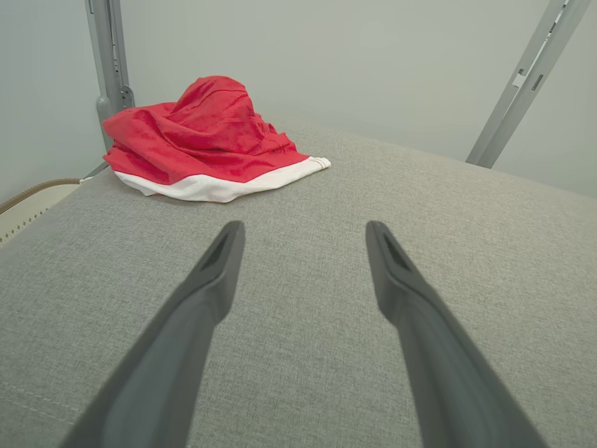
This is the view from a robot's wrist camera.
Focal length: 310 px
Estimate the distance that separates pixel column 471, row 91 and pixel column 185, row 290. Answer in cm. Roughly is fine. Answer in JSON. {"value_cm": 84}
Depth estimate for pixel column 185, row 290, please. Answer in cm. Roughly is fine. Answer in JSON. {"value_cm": 8}
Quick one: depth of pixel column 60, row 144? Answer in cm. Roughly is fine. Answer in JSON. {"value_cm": 62}
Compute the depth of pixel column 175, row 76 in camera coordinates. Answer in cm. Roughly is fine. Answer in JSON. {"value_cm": 80}
